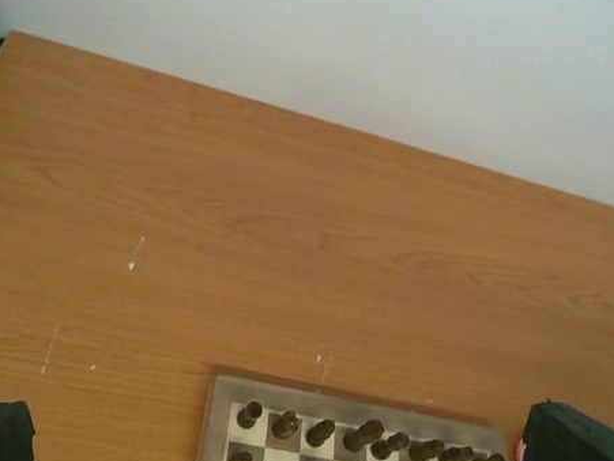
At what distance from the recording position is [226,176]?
2.016 ft

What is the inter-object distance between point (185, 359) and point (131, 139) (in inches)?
10.56

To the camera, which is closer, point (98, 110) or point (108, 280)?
point (108, 280)

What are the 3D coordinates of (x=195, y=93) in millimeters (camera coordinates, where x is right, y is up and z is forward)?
(-142, 175, 673)

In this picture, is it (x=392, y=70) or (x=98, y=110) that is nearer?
(x=98, y=110)

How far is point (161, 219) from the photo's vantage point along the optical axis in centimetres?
55.2

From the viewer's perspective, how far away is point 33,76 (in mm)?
603

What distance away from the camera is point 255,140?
2.168ft

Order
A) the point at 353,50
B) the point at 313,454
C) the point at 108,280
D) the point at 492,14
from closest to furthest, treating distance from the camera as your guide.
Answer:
the point at 313,454
the point at 108,280
the point at 492,14
the point at 353,50

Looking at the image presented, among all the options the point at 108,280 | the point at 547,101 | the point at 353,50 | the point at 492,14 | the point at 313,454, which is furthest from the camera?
the point at 547,101

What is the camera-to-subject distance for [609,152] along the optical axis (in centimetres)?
74.2

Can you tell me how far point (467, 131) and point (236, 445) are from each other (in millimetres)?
508

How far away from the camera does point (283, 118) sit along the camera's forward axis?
700 millimetres

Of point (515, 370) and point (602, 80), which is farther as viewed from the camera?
point (602, 80)

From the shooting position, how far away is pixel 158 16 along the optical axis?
611mm

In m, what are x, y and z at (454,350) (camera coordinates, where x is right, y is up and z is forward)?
(0.159, -0.130, 0.583)

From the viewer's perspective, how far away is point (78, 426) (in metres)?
0.42

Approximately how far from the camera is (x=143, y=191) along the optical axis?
22.24 inches

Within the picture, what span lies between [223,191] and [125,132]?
13.2 centimetres

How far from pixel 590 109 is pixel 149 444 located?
25.07 inches

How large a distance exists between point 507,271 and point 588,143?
0.22 metres

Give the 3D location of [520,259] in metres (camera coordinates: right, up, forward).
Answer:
(0.273, -0.037, 0.697)

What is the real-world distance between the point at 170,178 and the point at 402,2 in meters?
0.32
